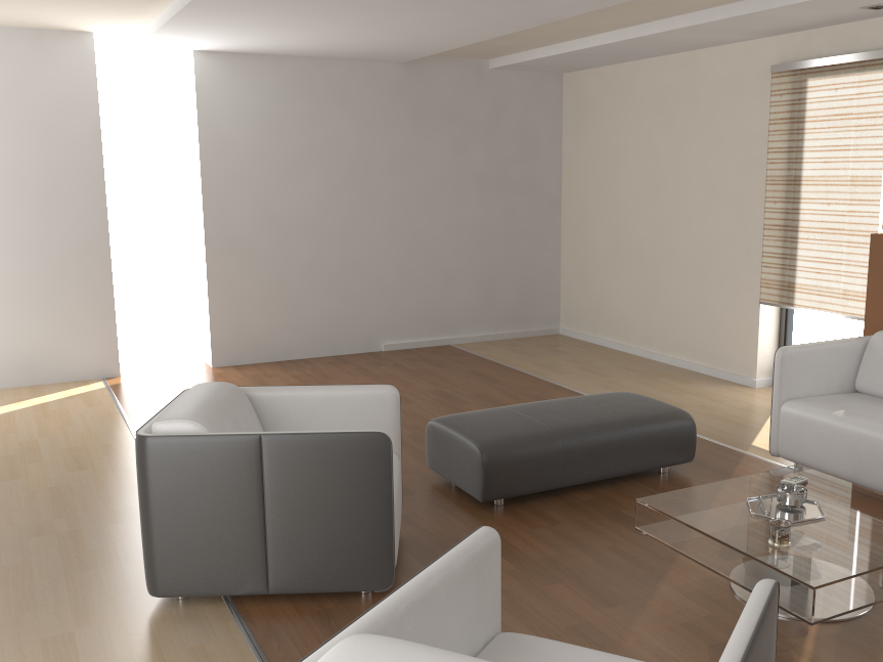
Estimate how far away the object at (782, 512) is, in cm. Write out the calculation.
Endpoints: (747, 502), (825, 516)
Actual size ≈ 30.4 cm
Apparent size = √((825 − 747)² + (516 − 502)²) = 79 px
Focal length ≈ 910 px
Distance = focal length × actual size / apparent size = 910 × 30.4 / 79 = 350.2 cm
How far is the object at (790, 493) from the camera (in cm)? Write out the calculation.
Endpoints: (776, 493), (807, 493)
Actual size ≈ 11.8 cm
Apparent size = 807 − 776 = 31 px
Distance = focal length × actual size / apparent size = 910 × 11.8 / 31 = 346.4 cm
